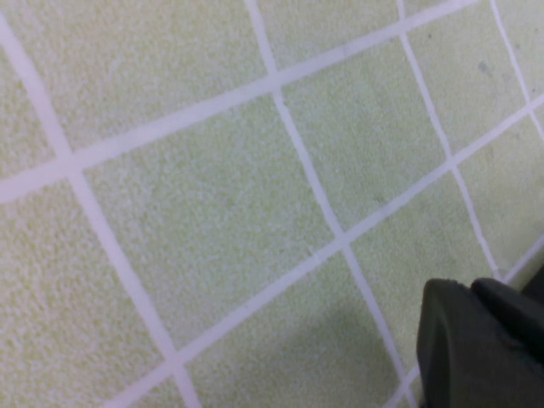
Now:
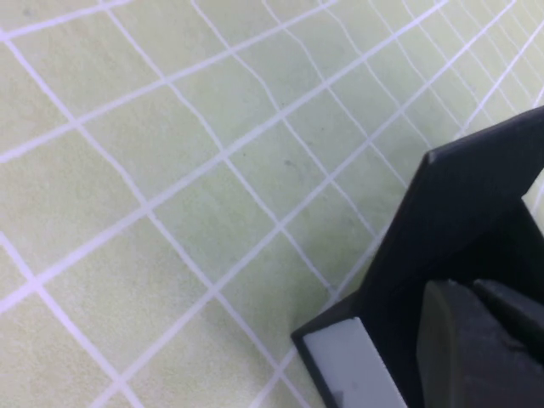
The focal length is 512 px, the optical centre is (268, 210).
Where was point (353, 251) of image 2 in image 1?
[534, 224]
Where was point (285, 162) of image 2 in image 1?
[479, 65]
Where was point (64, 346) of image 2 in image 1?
[103, 281]
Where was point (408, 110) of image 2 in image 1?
out of view
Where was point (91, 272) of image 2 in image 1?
[170, 166]
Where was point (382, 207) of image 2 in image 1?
out of view
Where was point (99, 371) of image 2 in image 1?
[150, 334]
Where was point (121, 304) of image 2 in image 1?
[206, 231]
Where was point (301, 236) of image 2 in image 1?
[476, 185]
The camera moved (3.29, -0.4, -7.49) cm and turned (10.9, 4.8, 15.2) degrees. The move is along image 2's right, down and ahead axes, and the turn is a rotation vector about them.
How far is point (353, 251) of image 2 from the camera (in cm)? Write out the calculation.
In image 1: (534, 224)
Lens distortion: small
With the camera's turn undone = (534, 224) rotated by (-10.9, -4.8, -15.2) degrees = (492, 256)
Parallax in x = 492 - 353 = 139 px
Pixels from centre = 492 - 268 = 224 px
Depth = (focal length * move right - pixels from centre * move ahead) / parallax = (512 * 3.29 - 224 * (-7.49)) / 139 = (1684.48 - (-1677.76)) / 139 = 3362.24 / 139 = 24.2 cm
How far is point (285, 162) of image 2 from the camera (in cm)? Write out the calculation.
In image 1: (479, 65)
Lens distortion: small
With the camera's turn undone = (479, 65) rotated by (-10.9, -4.8, -15.2) degrees = (394, 127)
Parallax in x = 394 - 285 = 109 px
Pixels from centre = 394 - 268 = 126 px
Depth = (focal length * move right - pixels from centre * move ahead) / parallax = (512 * 3.29 - 126 * (-7.49)) / 109 = (1684.48 - (-943.74)) / 109 = 2628.22 / 109 = 24.1 cm
